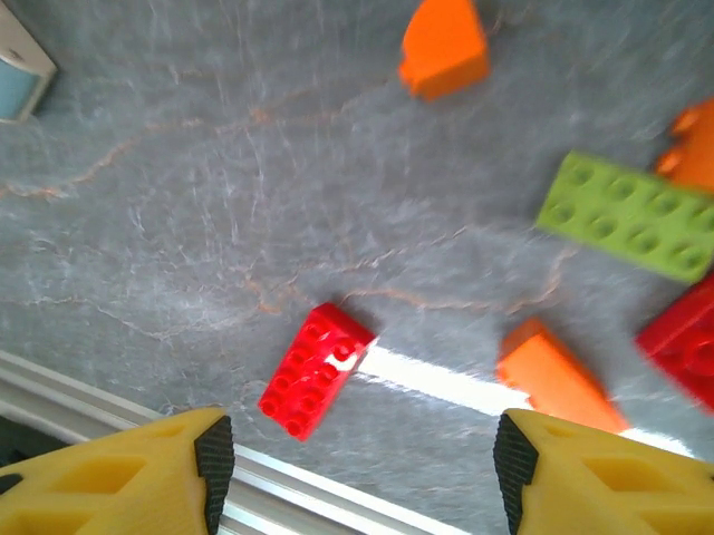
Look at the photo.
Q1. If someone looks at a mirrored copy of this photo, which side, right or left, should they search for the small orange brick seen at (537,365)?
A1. Left.

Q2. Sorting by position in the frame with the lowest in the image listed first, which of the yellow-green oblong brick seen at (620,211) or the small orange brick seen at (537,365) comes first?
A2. The small orange brick.

